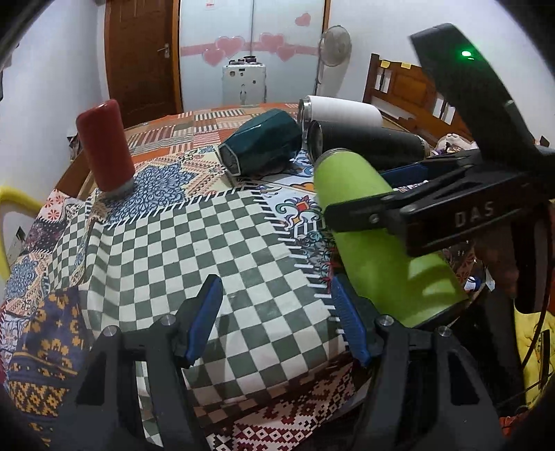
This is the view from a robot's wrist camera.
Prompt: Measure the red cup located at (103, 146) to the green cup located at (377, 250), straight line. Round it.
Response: Roughly 27 centimeters.

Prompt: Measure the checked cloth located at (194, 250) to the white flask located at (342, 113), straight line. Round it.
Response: Roughly 27 centimeters.

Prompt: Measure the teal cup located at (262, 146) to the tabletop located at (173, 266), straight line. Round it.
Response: Roughly 15 centimeters.

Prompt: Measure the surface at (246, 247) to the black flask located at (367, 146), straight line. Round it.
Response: Roughly 20 centimeters.

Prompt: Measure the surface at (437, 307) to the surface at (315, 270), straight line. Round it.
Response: Roughly 10 centimeters.

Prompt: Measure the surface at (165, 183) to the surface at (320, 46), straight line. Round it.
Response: Roughly 179 centimeters.

